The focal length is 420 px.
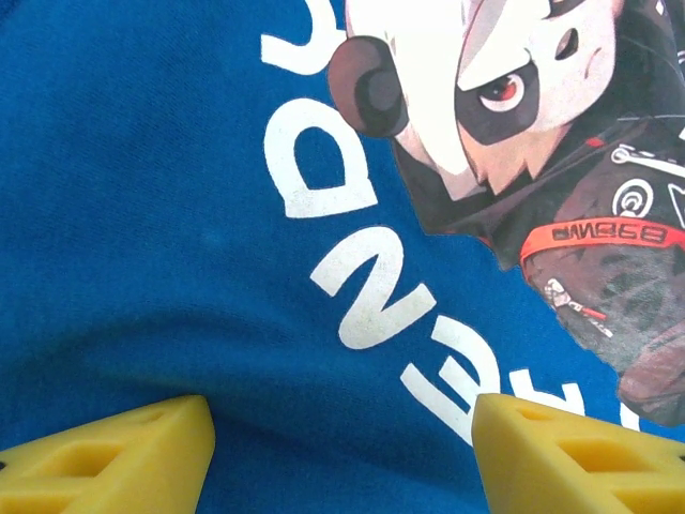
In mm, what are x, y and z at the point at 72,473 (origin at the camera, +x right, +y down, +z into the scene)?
(-44, 36, 69)

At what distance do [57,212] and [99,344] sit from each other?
2.7cm

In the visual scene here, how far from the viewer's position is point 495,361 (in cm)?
11.2

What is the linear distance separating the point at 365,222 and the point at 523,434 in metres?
0.06

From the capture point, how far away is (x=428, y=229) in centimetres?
10.8

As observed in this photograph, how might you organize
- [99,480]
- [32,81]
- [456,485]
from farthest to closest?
[456,485] > [32,81] > [99,480]

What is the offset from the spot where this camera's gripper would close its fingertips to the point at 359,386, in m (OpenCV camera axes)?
(0.005, -0.005, 0.006)

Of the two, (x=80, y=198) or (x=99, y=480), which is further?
(x=80, y=198)

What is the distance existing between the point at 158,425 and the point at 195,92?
6.8 cm

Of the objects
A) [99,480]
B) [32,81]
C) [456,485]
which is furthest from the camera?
[456,485]

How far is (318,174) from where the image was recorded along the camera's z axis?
0.10m

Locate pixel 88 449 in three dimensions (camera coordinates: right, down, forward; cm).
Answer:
(-4.2, 3.2, 7.1)

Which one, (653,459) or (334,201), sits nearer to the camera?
(653,459)

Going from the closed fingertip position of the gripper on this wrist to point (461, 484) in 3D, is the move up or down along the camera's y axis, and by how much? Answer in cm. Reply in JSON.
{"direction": "down", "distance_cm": 2.3}

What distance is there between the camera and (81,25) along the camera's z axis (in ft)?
0.27

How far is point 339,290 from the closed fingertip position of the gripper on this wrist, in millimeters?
28

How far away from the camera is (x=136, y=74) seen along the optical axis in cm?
8.6

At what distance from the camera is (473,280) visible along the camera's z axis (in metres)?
0.11

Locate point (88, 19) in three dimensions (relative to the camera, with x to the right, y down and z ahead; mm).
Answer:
(-50, -48, 83)

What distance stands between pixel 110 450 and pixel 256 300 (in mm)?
38

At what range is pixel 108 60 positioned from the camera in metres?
0.08

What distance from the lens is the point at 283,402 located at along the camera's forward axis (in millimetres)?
93

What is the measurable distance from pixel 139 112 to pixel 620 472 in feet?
0.35

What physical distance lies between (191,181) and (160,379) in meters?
0.04

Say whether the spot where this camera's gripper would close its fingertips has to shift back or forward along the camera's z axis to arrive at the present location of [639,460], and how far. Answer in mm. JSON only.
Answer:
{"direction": "back", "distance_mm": 29}

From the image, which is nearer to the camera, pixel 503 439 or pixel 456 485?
pixel 503 439

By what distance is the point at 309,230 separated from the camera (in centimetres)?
9.8
